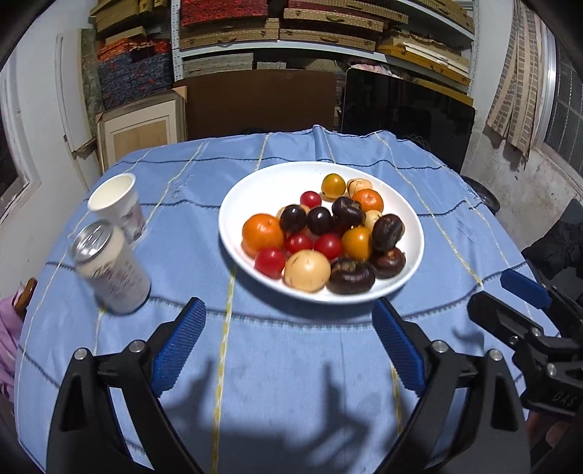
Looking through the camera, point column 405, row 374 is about 66 mm away.
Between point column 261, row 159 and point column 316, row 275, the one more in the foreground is point column 316, row 275.
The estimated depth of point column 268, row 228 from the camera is 224 mm.
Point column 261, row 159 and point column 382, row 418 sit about 458 mm from each other.
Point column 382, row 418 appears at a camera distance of 135 mm.
